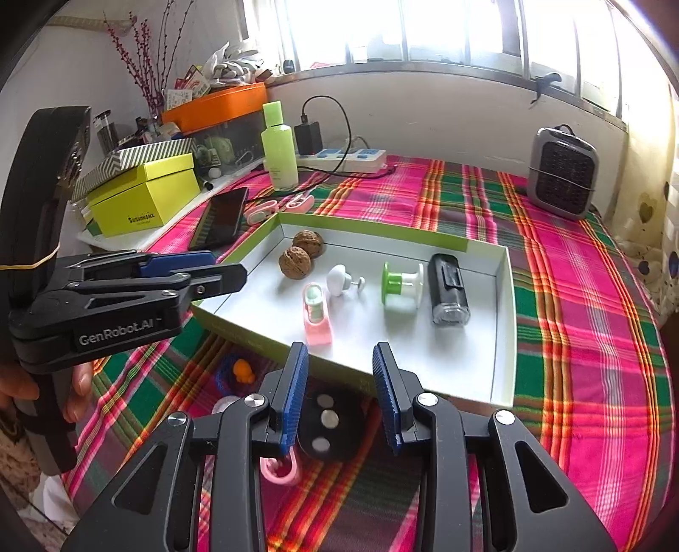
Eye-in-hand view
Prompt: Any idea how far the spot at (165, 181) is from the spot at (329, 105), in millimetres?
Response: Just about 426 mm.

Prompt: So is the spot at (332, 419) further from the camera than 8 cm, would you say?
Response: yes

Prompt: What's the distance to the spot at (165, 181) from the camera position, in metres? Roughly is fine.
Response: That's 0.40 m.

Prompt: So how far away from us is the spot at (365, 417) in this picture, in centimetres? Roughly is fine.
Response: Approximately 15 cm.

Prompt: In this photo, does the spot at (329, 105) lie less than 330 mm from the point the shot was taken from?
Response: no

